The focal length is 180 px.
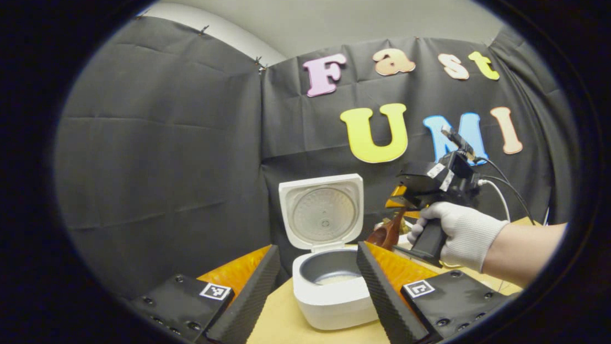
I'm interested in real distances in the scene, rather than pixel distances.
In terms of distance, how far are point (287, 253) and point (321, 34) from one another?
296.7cm

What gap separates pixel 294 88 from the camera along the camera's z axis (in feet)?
3.512

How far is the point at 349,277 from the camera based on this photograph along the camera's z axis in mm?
485

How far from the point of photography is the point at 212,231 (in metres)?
0.744

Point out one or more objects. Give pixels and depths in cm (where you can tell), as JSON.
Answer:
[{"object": "wooden spoon", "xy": [386, 233]}, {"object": "white rice cooker", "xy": [333, 297], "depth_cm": 30.0}, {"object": "grey inner pot", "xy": [333, 272], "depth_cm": 52.1}]

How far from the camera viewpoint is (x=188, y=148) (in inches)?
27.45

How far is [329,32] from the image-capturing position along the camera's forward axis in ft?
5.692

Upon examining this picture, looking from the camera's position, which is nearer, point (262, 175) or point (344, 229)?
point (344, 229)

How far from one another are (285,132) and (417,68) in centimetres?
97.6

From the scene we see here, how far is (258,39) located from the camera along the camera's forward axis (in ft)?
5.933

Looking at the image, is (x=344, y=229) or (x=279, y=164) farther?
(x=279, y=164)

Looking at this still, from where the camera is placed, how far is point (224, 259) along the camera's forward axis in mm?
751

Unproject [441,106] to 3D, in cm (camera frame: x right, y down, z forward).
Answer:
(75.9, -41.3, 70.0)

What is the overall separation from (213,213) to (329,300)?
0.707 meters

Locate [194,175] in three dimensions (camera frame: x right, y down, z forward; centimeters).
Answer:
(-52.4, 2.2, 71.7)

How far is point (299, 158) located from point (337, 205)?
554 millimetres

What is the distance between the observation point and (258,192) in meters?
1.059
